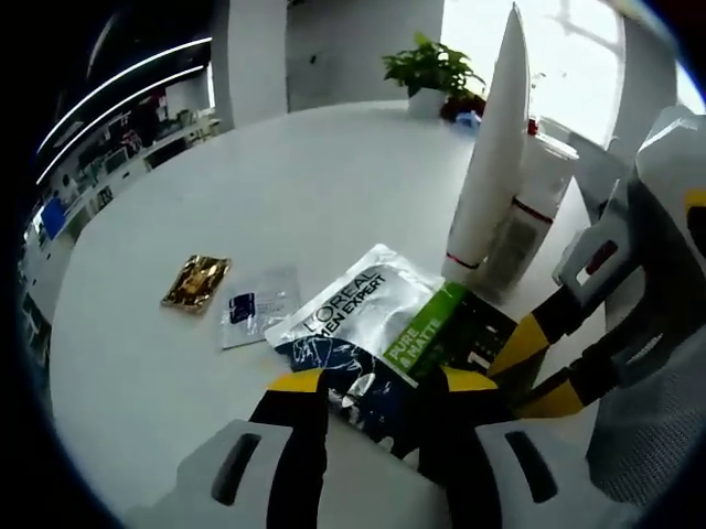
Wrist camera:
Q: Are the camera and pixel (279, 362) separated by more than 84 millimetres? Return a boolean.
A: True
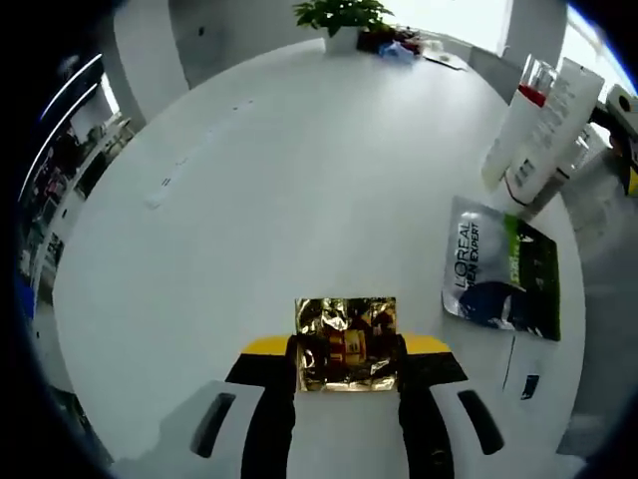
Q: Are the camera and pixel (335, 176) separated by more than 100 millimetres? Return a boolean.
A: True
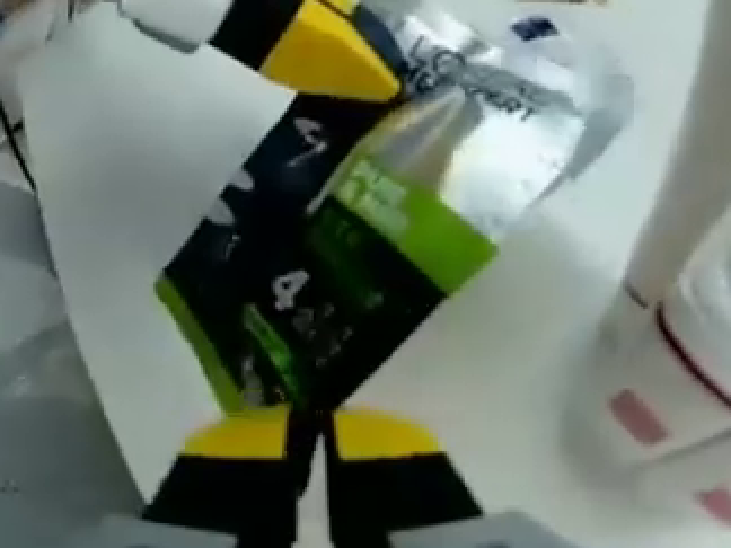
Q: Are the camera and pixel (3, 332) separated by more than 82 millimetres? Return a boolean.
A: True
